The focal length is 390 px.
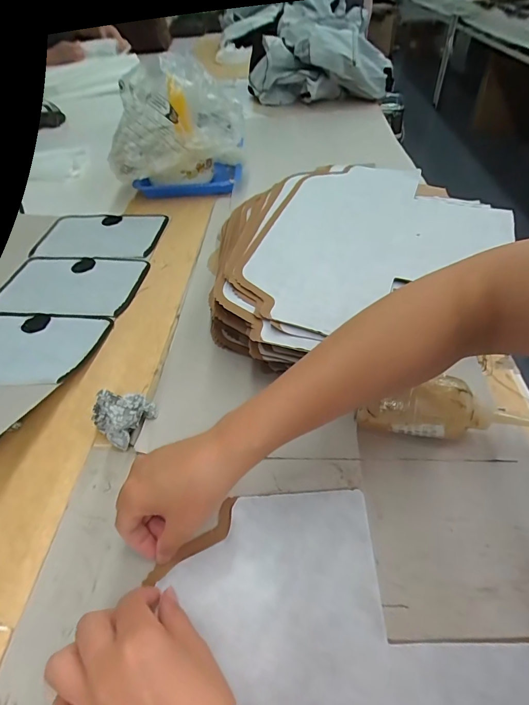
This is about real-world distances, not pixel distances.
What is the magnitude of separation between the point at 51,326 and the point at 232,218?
1.077 ft

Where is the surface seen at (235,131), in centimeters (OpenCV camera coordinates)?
(-5.2, -40.4, 70.9)

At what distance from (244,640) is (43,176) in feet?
3.101

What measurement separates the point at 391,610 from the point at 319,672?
0.066 m

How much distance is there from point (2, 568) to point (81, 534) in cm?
6.3

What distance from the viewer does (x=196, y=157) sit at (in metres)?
0.723

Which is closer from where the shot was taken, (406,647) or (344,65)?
(406,647)

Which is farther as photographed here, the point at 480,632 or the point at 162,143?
the point at 162,143

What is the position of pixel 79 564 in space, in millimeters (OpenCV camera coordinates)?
(-156, 178, 326)

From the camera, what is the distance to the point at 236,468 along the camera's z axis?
272 millimetres

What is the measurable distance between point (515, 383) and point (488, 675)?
26.1cm

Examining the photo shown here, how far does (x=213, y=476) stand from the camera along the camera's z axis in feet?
0.884

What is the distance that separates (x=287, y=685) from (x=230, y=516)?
0.122 metres

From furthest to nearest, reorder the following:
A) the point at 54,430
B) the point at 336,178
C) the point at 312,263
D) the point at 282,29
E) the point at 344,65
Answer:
the point at 282,29 → the point at 344,65 → the point at 336,178 → the point at 312,263 → the point at 54,430

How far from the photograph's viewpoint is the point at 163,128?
0.637 meters

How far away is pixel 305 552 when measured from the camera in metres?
0.318

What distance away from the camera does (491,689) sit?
0.818ft

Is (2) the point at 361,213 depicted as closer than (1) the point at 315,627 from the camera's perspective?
No

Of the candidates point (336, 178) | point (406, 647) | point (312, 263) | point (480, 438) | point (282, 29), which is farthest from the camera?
point (282, 29)

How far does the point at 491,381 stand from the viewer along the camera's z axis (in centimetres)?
41.4

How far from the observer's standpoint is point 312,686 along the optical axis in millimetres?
258

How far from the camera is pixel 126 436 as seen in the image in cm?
39.0

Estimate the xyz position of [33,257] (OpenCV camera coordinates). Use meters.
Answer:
(-0.385, -0.158, 0.647)
